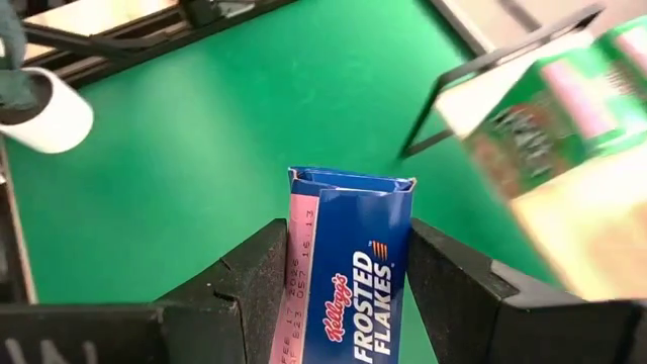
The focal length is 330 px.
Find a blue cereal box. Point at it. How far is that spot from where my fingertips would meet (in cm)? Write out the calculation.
Where the fingertips would meet: at (352, 236), depth: about 10.9 cm
Blue cereal box: at (340, 313), depth: about 9.3 cm
Ahead = object depth - fingertip depth = 9.3 - 10.9 = -1.6 cm
Right of the fingertips: about -0.5 cm
Down from the fingertips: about 1.9 cm
Total distance = sqrt(ahead^2 + right^2 + down^2) = sqrt((-1.6)^2 + (-0.5)^2 + 1.9^2) = 2.5 cm
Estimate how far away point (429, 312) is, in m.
0.088
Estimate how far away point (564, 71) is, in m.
0.205
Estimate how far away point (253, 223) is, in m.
0.445
